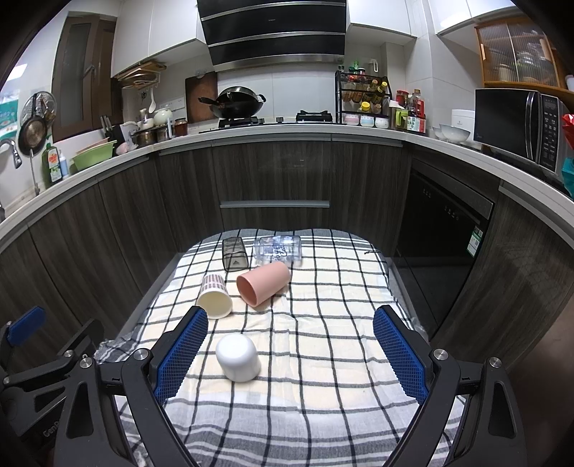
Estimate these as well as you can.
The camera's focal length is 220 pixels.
In a camera coordinate system whose z axis points into the scene, would the small white cup at (236,352) sit at a lower z than the pink plastic cup at (258,284)?
yes
If they were matching objects, which would take up fewer pixels in this wrist-camera shot, the pink plastic cup at (258,284) or the small white cup at (236,352)?
the pink plastic cup
